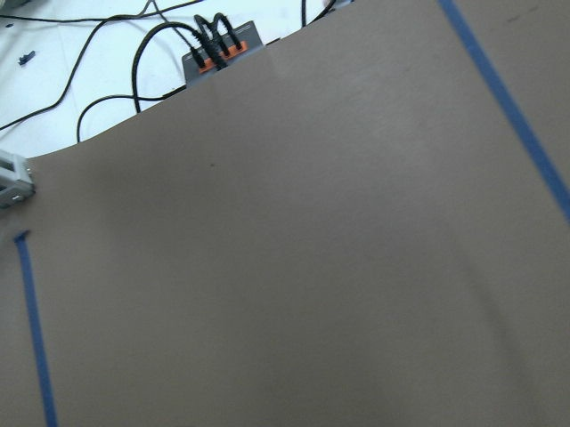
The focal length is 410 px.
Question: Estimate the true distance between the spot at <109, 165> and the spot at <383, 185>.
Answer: Around 23.2 cm.

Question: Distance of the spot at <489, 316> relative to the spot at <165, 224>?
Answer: Around 24.3 cm.

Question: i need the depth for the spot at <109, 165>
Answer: Around 35.8 cm.

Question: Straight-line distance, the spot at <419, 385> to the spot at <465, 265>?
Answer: Around 8.3 cm.

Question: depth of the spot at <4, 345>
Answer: Around 34.1 cm.

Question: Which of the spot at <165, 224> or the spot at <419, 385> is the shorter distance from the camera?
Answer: The spot at <419, 385>.

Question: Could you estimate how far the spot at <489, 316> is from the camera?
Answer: Around 26.0 cm.

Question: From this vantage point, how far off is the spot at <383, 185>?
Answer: Around 29.6 cm.

